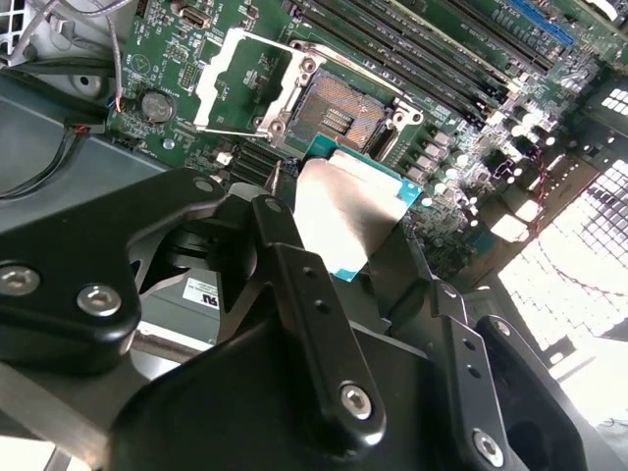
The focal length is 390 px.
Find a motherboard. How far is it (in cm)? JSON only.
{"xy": [452, 92], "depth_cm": 25.8}
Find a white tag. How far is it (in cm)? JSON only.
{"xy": [203, 293], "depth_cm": 22.0}
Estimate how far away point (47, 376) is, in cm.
5.7
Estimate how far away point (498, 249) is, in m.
0.310
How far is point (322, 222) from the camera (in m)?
0.150
